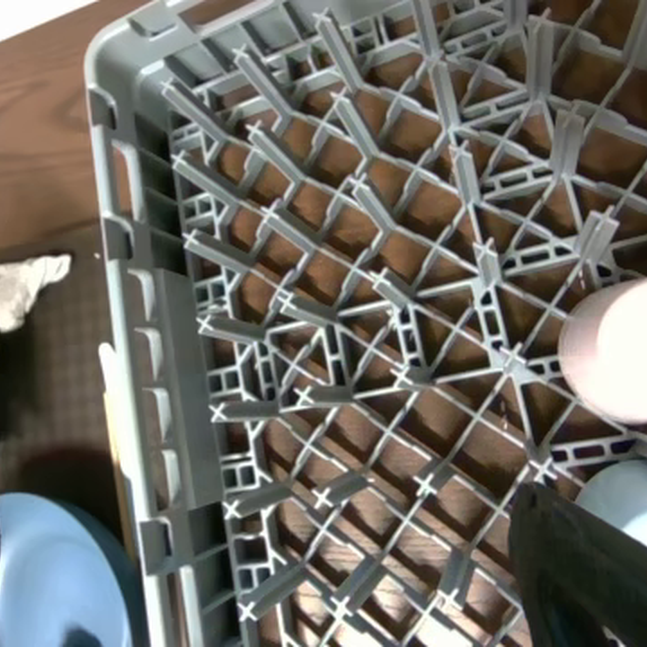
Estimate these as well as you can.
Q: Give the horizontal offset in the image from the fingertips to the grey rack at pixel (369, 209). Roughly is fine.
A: 6 centimeters right
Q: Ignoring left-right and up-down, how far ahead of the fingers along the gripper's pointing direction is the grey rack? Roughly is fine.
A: approximately 26 centimeters
